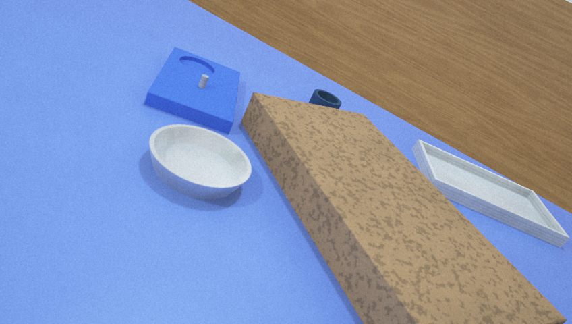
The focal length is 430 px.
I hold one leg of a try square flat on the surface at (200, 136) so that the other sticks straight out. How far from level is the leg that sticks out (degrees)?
20 deg
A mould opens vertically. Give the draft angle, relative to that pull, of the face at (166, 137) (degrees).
21 deg
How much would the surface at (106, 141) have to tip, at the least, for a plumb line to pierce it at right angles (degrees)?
0 deg
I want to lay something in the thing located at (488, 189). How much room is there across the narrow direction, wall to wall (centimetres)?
8.5 centimeters
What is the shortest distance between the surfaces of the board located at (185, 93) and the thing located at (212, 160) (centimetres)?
3.4 centimeters
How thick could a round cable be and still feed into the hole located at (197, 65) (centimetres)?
3.6 centimeters
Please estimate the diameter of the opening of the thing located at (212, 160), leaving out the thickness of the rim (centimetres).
6.6 centimeters
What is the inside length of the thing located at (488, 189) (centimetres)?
15.5 centimeters
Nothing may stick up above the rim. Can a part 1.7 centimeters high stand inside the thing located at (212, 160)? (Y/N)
N
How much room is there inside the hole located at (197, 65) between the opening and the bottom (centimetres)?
0.4 centimeters
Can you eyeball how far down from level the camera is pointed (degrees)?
28 deg
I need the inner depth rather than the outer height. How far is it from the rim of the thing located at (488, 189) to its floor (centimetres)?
1.0 centimeters
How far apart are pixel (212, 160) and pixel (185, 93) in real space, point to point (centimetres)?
8.4 centimeters
